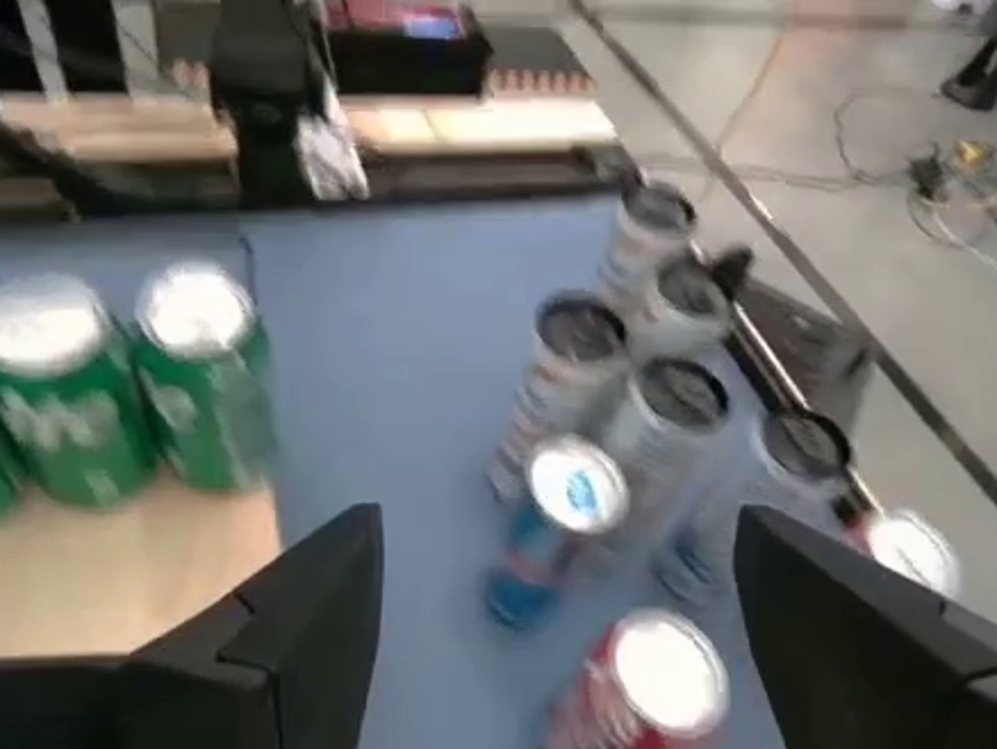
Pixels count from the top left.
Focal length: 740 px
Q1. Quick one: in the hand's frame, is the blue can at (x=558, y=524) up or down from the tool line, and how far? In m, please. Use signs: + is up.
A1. -0.126

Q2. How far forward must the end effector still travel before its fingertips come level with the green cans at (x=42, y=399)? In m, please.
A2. 0.211

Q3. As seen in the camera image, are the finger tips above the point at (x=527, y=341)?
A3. no

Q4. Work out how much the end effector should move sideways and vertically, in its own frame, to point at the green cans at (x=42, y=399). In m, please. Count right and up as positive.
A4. (-0.217, -0.053)

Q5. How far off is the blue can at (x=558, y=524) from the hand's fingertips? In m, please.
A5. 0.263

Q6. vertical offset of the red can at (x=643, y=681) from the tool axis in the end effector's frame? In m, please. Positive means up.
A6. -0.175

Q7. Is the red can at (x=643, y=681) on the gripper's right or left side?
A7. right

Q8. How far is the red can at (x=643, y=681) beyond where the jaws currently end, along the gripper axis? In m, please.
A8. 0.174

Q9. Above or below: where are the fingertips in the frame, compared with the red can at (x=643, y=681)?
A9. above

